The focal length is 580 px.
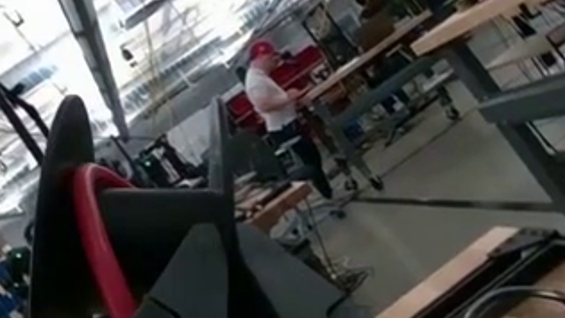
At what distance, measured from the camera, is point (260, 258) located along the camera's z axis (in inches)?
3.60

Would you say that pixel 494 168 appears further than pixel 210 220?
Yes

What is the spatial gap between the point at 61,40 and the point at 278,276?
5391mm

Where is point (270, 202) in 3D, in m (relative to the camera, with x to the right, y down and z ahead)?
(-0.055, 0.168, 2.269)

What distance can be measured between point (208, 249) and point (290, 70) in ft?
18.080

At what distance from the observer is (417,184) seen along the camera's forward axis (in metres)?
4.505

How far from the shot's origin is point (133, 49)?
533.3cm

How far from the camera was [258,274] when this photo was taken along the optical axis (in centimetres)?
8.6

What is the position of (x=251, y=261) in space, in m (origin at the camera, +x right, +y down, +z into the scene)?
(-0.005, 0.016, 0.090)

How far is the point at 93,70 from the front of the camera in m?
4.896

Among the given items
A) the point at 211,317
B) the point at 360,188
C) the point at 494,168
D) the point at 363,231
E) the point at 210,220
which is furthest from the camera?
the point at 360,188

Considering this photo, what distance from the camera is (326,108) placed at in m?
5.358

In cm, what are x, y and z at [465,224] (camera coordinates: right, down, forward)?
(94.1, 34.5, 332.0)

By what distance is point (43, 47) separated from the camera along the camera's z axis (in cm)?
489.1

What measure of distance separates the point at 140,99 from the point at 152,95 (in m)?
0.126

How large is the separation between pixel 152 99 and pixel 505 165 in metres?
3.079

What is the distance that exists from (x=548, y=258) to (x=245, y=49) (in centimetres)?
523.3

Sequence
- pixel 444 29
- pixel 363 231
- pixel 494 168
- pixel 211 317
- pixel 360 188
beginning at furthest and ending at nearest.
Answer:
pixel 360 188
pixel 363 231
pixel 494 168
pixel 444 29
pixel 211 317

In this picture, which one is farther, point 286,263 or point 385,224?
point 385,224

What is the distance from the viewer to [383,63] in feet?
18.113

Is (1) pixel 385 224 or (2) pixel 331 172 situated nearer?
(1) pixel 385 224

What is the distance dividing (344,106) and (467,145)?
1.218 metres

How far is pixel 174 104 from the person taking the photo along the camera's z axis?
18.059ft
